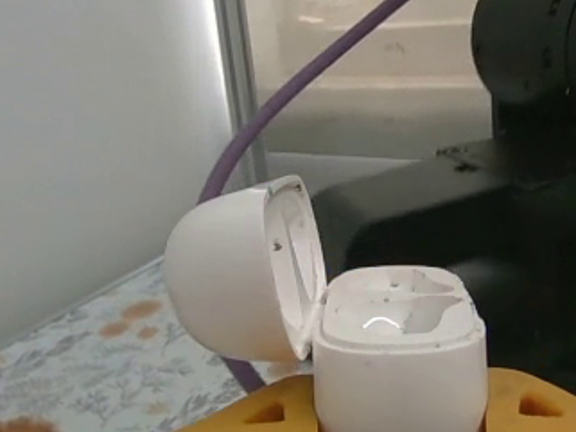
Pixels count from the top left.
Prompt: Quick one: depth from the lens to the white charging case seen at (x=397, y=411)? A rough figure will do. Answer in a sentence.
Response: The white charging case seen at (x=397, y=411) has a depth from the camera of 8 cm.

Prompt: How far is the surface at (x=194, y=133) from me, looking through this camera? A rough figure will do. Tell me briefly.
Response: The surface at (x=194, y=133) sits 97 cm from the camera.

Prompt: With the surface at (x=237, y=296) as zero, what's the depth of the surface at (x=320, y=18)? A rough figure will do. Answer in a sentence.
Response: Depth-wise, the surface at (x=320, y=18) exceeds the surface at (x=237, y=296) by 85 cm.

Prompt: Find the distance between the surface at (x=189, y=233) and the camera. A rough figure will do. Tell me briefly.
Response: The surface at (x=189, y=233) sits 9 cm from the camera.

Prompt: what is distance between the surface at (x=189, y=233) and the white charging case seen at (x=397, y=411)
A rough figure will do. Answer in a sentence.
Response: The distance from the surface at (x=189, y=233) to the white charging case seen at (x=397, y=411) is 3 cm.

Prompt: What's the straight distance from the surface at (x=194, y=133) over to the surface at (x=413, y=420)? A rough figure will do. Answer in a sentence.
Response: Measured in 3D, the distance from the surface at (x=194, y=133) to the surface at (x=413, y=420) is 92 cm.

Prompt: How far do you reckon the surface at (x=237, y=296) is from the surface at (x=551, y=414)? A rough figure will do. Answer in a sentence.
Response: Taking depth into account, the surface at (x=237, y=296) and the surface at (x=551, y=414) are 4 cm apart.

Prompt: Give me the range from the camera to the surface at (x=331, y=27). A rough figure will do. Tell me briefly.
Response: The scene depth at the surface at (x=331, y=27) is 94 cm.

